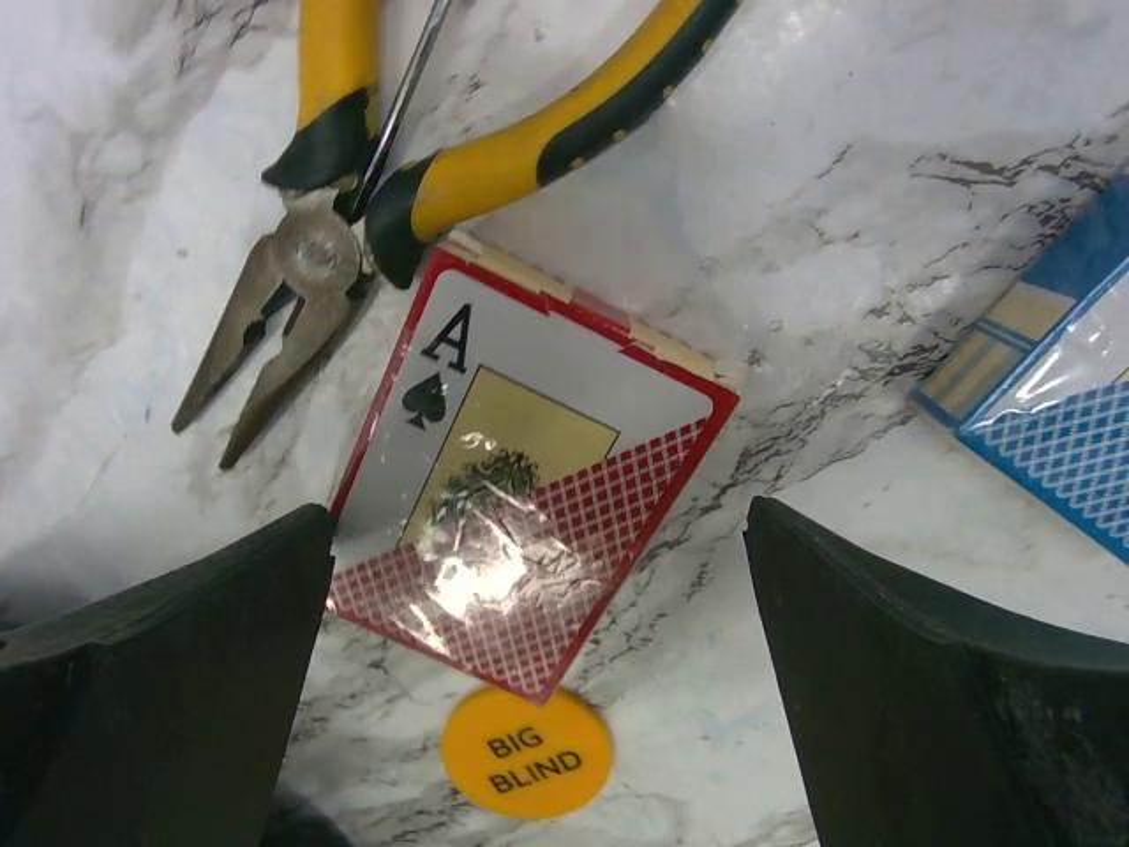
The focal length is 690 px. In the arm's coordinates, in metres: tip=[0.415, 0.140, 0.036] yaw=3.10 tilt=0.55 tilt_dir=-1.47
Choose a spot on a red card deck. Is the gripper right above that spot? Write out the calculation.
Red card deck: pixel (538, 427)
Going straight down, the gripper lands at: (542, 519)
Offset right in the image ≈ 0.000 m
Offset up in the image ≈ 0.021 m
Image right, in the arm's axes = (cos(yaw), sin(yaw)) = (cos(3.10), sin(3.10)) = (-0.999, 0.042)
Image up, in the arm's axes = (-sin(yaw), cos(yaw)) = (-0.042, -0.999)
Move = offset right × image right + offset up × image up = 0.000 × (-0.999, 0.042) + 0.021 × (-0.042, -0.999) = (-0.001, -0.021) m
Target = tip + move = (0.415, 0.140) + (-0.001, -0.021) = (0.414, 0.119) m
Length of the move = √((-0.001)² + (-0.021)²) = 0.021 m
Lined up (within 0.02 m)? 0.021 ≥ 0.02, so no
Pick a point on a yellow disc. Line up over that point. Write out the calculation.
Yellow disc: pixel (526, 759)
Going straight down, the gripper lands at: (542, 519)
Offset right in the image ≈ -0.010 m
Offset up in the image ≈ -0.087 m
Image right, in the arm's axes = (cos(yaw), sin(yaw)) = (cos(3.10), sin(3.10)) = (-0.999, 0.042)
Image up, in the arm's axes = (-sin(yaw), cos(yaw)) = (-0.042, -0.999)
Move = offset right × image right + offset up × image up = -0.010 × (-0.999, 0.042) + (-0.087) × (-0.042, -0.999) = (0.014, 0.086) m
Target = tip + move = (0.415, 0.140) + (0.014, 0.086) = (0.429, 0.226) m
Length of the move = √(0.014² + 0.086²) = 0.087 m
Already lined up (within 0.02 m)? 0.087 ≥ 0.02, so no
